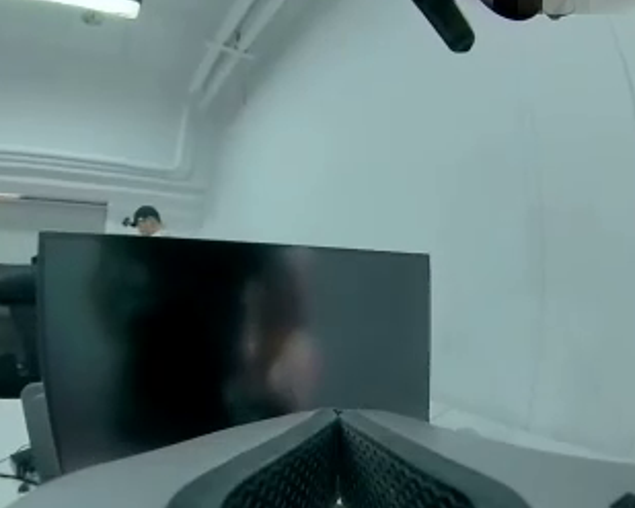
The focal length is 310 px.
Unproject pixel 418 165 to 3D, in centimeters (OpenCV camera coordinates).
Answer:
(37.9, -33.6, 111.7)

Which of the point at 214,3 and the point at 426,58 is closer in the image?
the point at 426,58

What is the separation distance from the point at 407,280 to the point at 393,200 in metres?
0.72

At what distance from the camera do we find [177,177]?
2804mm

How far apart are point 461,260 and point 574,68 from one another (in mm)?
685

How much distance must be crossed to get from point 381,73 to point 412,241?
31.08 inches

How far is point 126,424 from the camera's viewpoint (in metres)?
0.29

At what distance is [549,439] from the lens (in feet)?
2.11

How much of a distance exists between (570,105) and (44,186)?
141.17 inches

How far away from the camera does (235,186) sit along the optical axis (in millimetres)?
2558

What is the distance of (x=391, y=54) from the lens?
4.033ft

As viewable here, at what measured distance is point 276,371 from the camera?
1.301 ft

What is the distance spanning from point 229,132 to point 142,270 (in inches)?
110.10

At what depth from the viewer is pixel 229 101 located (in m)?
2.83

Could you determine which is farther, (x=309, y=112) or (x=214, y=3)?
(x=214, y=3)

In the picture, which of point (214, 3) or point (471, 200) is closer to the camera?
point (471, 200)

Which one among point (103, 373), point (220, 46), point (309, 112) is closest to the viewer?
point (103, 373)

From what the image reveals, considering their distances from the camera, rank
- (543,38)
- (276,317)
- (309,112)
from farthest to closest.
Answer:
1. (309,112)
2. (543,38)
3. (276,317)

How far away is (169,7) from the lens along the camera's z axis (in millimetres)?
2012

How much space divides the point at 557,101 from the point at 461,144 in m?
0.34

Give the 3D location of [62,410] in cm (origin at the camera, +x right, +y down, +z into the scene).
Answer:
(-26.6, 16.0, 25.1)

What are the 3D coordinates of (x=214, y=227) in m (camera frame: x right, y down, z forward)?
(-0.990, -0.259, 2.916)

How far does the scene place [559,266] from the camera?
706 mm
